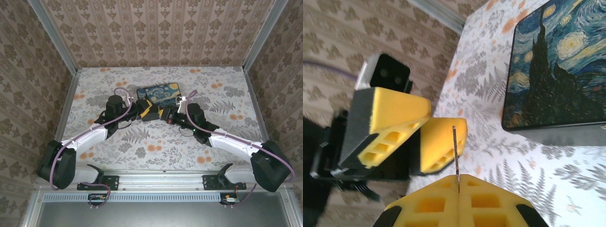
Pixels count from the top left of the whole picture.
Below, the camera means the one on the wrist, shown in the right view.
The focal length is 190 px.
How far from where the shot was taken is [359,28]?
0.619m

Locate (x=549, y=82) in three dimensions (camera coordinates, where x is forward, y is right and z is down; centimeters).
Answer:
(19.9, 10.2, -3.3)

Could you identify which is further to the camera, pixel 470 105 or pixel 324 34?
pixel 324 34

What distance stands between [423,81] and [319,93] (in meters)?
0.347

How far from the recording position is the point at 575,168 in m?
0.227

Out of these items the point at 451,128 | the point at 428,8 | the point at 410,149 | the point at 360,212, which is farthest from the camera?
the point at 428,8

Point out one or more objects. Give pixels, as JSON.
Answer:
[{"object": "key", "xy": [455, 151]}]

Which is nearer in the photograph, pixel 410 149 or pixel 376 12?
pixel 410 149

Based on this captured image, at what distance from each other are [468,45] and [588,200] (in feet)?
1.790

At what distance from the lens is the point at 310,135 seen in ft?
0.619

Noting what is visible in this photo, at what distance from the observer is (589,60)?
0.558 ft

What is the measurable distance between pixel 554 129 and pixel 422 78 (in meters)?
0.611

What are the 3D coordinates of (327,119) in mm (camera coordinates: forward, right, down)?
(582, -409, 19)

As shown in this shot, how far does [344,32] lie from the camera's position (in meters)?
0.599

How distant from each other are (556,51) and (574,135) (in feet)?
0.310

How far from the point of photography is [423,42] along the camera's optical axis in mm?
728

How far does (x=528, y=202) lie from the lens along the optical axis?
65 millimetres

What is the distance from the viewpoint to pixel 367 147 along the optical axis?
118mm
